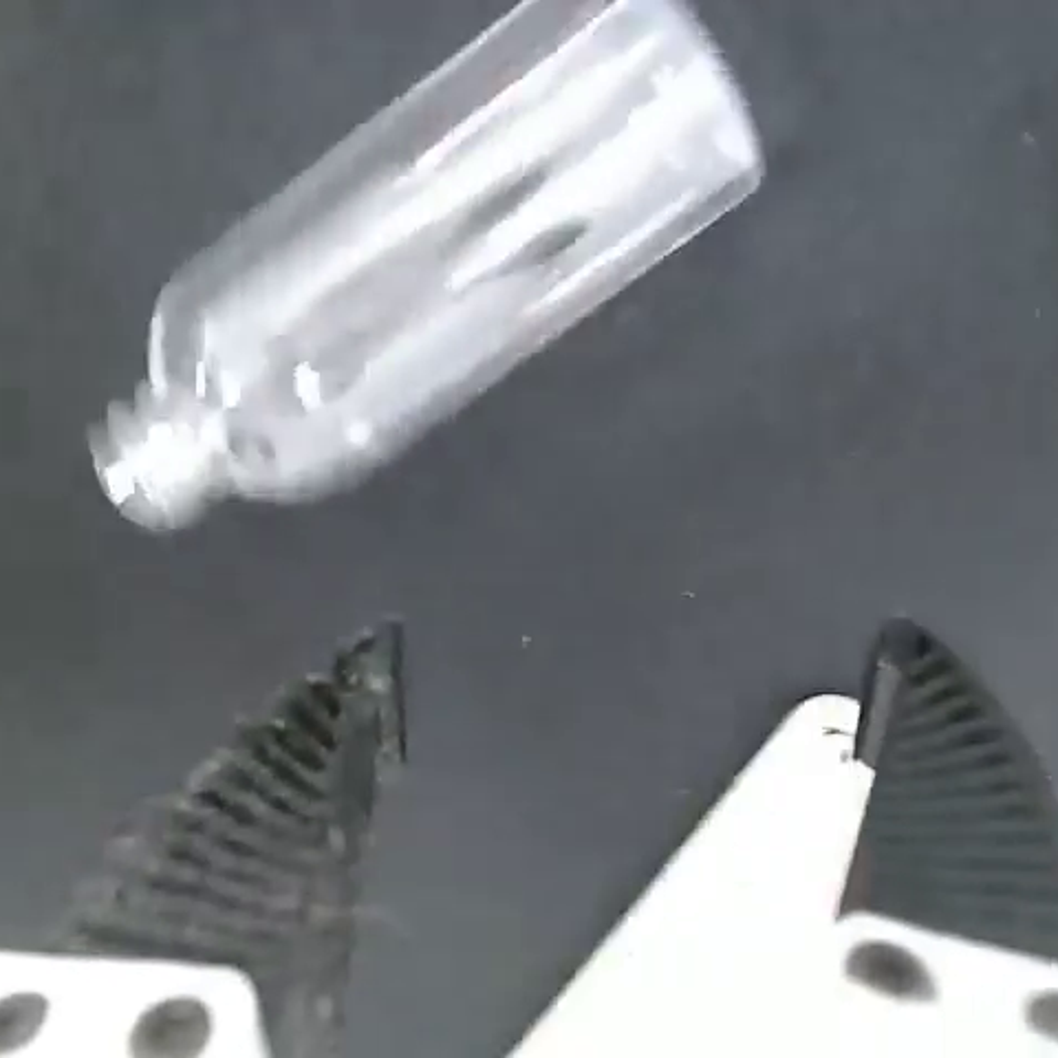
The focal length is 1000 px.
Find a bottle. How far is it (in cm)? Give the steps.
Pixel: (397, 214)
Opposite edges: (106, 488), (711, 43)
Size in pixels = √((711 - 106)² + (488 - 43)²) = 751 px
True size ≈ 13.2 cm
Distance from the camera = focal length · true size / size in pixels = 1000 · 13.2 / 751 = 17.6 cm
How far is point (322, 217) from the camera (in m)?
0.17
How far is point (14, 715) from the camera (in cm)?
20.7
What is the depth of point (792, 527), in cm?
21.2
